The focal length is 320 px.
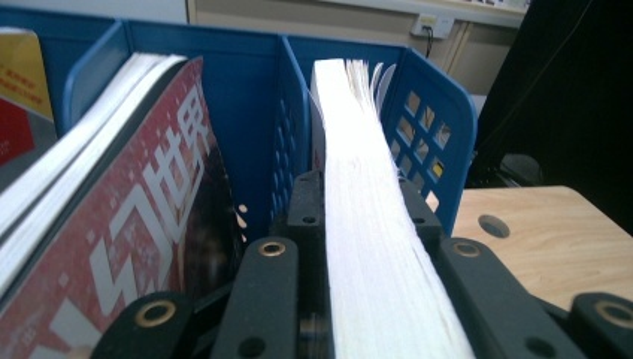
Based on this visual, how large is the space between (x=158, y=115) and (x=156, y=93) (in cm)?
1.3

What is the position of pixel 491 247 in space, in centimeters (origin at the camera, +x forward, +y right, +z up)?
(46.9, 25.7, -10.0)

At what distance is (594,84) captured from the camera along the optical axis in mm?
1316

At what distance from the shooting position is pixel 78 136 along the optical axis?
0.106m

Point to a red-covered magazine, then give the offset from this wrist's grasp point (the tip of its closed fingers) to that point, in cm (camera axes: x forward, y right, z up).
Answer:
(150, 225), offset (0.5, -7.2, -1.0)

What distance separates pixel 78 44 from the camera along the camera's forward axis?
0.165 metres

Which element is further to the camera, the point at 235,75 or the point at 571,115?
the point at 571,115

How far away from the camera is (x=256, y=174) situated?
0.243 m

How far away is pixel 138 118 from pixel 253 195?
0.143m

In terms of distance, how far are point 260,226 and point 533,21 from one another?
1436 millimetres

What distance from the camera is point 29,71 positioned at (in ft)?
0.534

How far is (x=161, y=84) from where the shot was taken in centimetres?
14.5

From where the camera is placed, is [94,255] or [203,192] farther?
[203,192]

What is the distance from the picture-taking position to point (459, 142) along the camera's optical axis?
16.5cm

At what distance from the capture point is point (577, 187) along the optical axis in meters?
1.398

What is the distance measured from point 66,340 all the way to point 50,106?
0.518 feet

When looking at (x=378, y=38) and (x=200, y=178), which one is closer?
(x=200, y=178)

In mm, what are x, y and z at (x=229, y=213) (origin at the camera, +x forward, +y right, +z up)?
(232, -63, -25)
